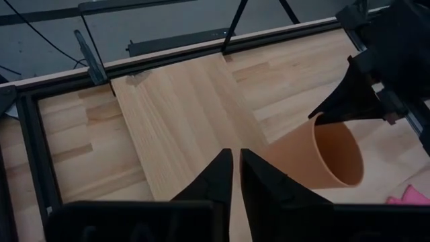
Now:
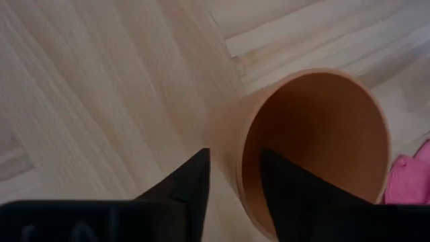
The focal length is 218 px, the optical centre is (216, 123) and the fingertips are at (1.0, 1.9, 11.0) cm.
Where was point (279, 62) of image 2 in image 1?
[285, 126]
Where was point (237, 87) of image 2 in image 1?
[261, 138]
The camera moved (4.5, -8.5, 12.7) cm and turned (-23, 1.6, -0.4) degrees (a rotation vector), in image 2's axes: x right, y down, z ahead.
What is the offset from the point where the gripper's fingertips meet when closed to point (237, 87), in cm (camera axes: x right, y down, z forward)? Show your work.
Match in image 1: (261, 138)
Lens distortion: small
With the camera's turn undone = (261, 138) rotated by (23, -1.6, 0.4) degrees = (257, 48)
Disparity in y = 48 - 87 = -39 px
Pixels from centre = 48 - 123 = -75 px
Depth = (focal length * move down - pixels from centre * move ahead) / disparity = (218 * (-8.5) - (-75) * 12.7) / (-39) = (-1853 - (-952.5)) / (-39) = -900.5 / (-39) = 23.1 cm
Right of the camera = (x - centre x) * depth / focal length = (237 - 216) * 23.1 / 218 = 2.2 cm
Down from the camera = (y - centre y) * depth / focal length = (87 - 123) * 23.1 / 218 = -3.8 cm
From the fingertips = (right, down, depth) - fingertips = (2.2, -3.8, 23.1) - (1.0, 1.9, 11.0) = (1.2, -5.7, 12.1) cm
If I closed now, would that point be between the fingertips? no
